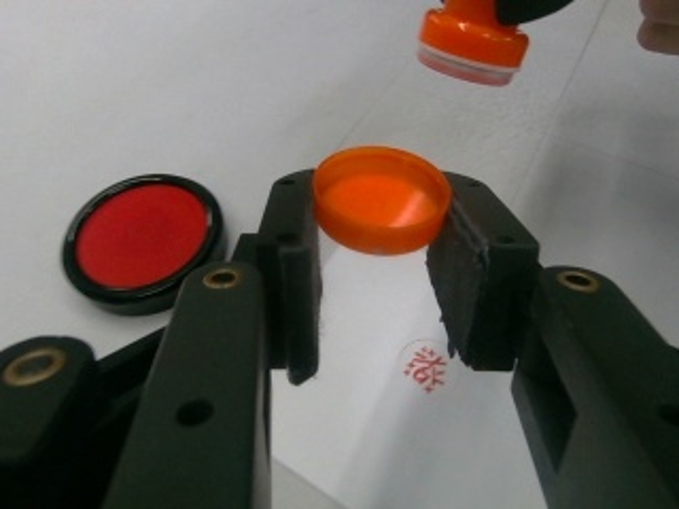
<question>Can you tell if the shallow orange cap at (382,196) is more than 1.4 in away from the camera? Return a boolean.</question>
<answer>True</answer>
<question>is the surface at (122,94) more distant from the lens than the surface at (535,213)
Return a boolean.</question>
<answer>True</answer>
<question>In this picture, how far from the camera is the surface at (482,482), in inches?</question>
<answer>About 6.0 in</answer>
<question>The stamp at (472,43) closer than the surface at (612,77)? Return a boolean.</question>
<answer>True</answer>
